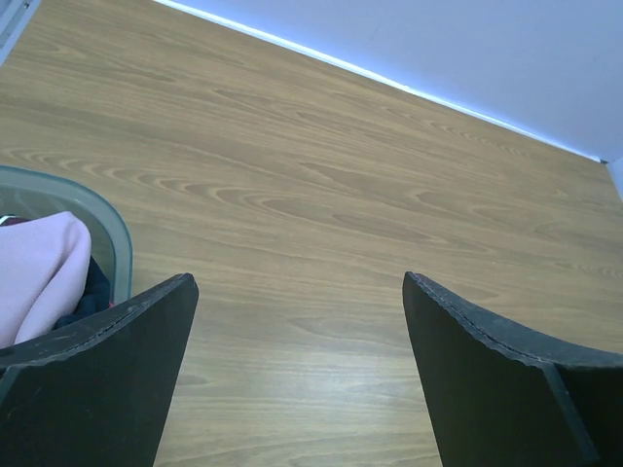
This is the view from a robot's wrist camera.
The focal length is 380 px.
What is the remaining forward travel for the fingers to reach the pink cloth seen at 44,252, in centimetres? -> around 9.0 centimetres
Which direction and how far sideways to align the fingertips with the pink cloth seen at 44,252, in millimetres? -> 197 millimetres to the left
